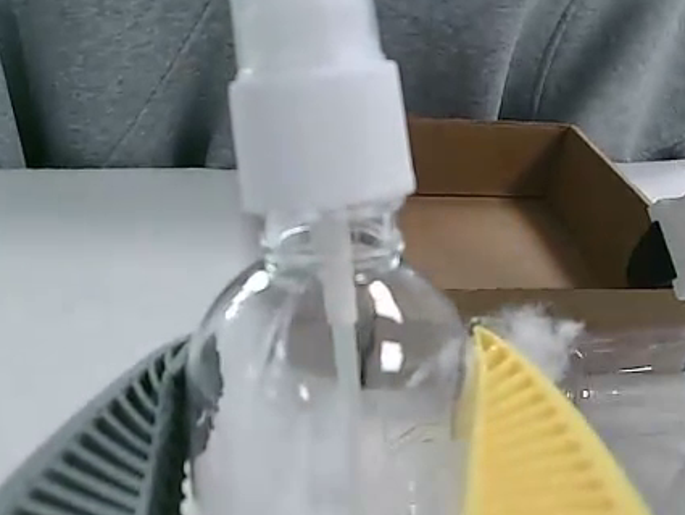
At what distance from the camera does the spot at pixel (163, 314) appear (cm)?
33.9 centimeters
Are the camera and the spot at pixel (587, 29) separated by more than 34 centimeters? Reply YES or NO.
YES
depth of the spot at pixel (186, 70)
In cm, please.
46.3 centimeters
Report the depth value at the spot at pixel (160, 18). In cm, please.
43.9 centimeters
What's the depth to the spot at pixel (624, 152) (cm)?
54.2 centimeters
